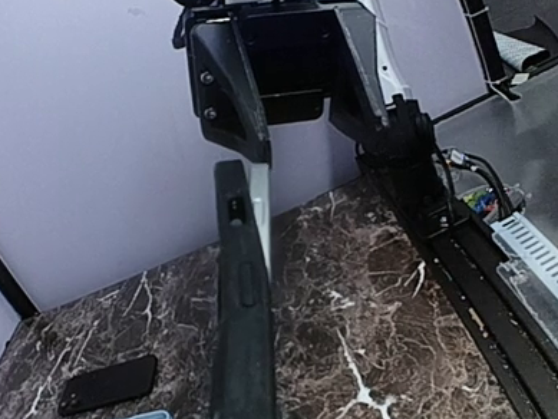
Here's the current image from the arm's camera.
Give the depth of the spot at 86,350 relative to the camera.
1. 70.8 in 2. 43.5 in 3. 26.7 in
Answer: 3
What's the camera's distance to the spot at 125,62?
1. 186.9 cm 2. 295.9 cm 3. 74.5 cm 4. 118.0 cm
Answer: 3
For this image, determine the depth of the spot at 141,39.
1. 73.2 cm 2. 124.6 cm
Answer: 1
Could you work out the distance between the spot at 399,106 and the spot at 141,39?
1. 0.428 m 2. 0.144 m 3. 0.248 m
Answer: 1
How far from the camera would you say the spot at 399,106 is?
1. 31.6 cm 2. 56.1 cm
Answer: 2
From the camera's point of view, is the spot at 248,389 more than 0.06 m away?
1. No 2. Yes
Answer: 2
